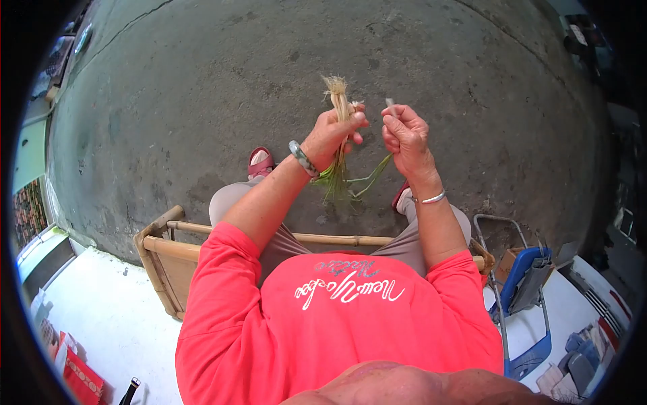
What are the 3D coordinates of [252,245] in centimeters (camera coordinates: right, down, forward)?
(-12.3, 6.0, 29.9)

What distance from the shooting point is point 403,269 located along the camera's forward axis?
0.978 feet

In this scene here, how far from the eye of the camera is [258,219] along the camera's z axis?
11.71 inches

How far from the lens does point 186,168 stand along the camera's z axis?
732 mm

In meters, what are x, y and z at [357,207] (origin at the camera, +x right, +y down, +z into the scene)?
(0.100, 0.002, 0.836)

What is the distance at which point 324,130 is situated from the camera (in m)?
0.280

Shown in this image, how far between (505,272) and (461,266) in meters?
1.234

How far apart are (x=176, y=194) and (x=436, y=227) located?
102.1cm

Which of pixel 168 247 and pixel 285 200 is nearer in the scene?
pixel 285 200

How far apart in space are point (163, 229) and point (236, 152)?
1.519 feet

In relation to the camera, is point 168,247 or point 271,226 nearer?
point 271,226

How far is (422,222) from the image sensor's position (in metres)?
0.346

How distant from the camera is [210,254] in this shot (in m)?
0.264

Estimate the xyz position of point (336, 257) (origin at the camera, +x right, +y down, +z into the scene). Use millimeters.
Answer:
(6, 74, 297)

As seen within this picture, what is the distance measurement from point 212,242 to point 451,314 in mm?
349

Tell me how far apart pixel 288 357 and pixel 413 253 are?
0.341 metres

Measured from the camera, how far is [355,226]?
86.9 cm

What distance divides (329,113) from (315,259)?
0.223 meters

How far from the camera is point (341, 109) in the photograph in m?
0.286

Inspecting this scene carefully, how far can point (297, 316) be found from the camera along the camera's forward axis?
0.212 meters
